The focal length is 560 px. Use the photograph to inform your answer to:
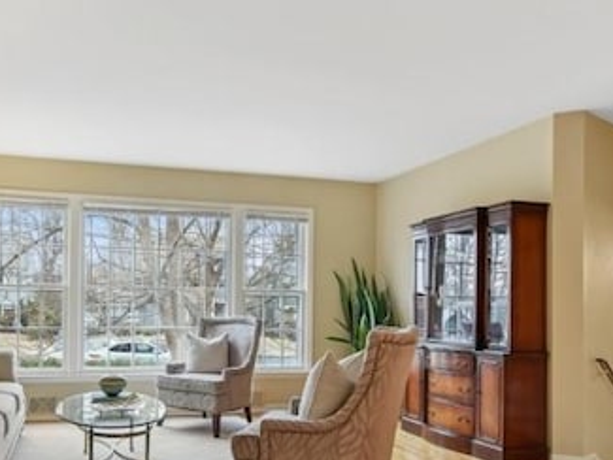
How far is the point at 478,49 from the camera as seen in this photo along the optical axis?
3.57 metres

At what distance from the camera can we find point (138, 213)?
567cm

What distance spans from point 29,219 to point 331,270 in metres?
3.32

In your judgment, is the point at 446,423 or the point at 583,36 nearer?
the point at 583,36

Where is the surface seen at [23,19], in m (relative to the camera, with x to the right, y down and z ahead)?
(-1.47, -1.09, 2.81)

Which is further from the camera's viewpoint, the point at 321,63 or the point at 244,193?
the point at 244,193

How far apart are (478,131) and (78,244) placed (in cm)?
379

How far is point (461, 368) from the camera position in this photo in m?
4.77

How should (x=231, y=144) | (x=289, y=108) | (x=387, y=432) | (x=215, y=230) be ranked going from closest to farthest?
(x=387, y=432) → (x=289, y=108) → (x=231, y=144) → (x=215, y=230)

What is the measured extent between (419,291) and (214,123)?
2.49m

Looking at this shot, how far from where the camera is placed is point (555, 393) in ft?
14.7

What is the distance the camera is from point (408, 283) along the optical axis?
610 centimetres

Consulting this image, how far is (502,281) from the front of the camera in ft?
15.1

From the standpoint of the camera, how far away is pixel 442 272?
5.22 m

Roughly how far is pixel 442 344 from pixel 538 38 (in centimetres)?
253

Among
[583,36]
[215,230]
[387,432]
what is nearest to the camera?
[387,432]

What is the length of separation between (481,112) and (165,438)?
141 inches

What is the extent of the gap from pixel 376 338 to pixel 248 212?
3.71 meters

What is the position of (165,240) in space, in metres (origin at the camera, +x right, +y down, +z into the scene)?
(-1.51, 0.11, 5.76)

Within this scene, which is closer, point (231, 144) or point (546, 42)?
point (546, 42)

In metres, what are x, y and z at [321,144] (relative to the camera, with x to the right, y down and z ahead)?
(0.09, -0.75, 5.26)

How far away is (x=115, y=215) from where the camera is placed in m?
5.57

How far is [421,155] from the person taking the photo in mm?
5764
